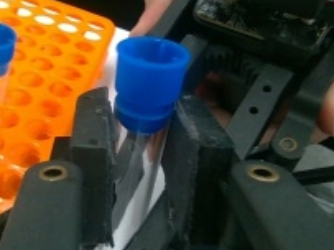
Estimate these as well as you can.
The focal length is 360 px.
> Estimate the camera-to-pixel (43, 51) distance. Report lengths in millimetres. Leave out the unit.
276
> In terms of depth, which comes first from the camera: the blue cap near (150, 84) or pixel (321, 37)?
blue cap near (150, 84)
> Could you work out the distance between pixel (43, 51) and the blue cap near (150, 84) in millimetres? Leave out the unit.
217
